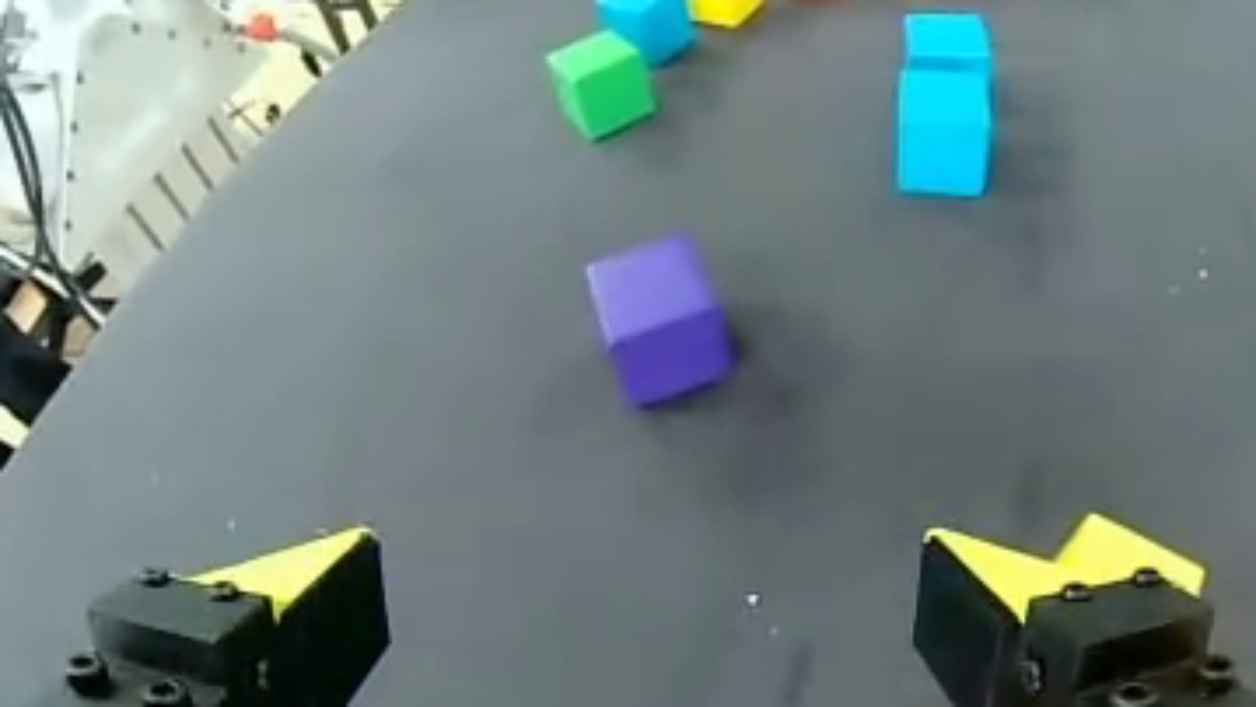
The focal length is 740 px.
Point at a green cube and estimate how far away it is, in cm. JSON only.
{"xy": [603, 89], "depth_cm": 27.9}
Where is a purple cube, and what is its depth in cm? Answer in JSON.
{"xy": [659, 309], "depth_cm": 18.5}
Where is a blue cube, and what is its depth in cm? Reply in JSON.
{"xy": [641, 8], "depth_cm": 30.3}
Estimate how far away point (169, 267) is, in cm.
30.1
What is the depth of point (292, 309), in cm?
26.1
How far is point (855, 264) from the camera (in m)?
0.224
